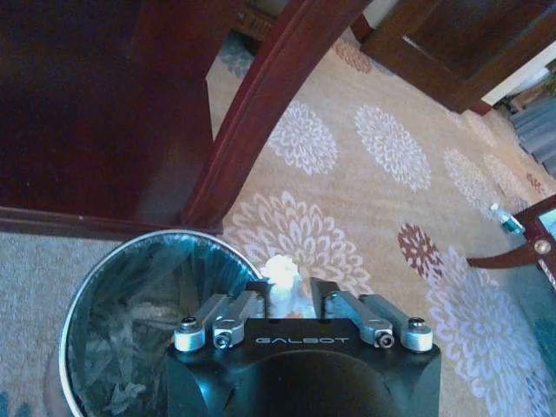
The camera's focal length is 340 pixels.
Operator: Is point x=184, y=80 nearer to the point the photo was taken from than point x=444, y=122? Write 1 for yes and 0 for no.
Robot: 1
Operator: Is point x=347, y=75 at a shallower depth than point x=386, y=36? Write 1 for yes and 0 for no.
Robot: 1
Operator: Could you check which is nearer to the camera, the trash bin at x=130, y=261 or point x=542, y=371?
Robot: the trash bin at x=130, y=261
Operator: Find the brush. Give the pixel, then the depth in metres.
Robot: not found
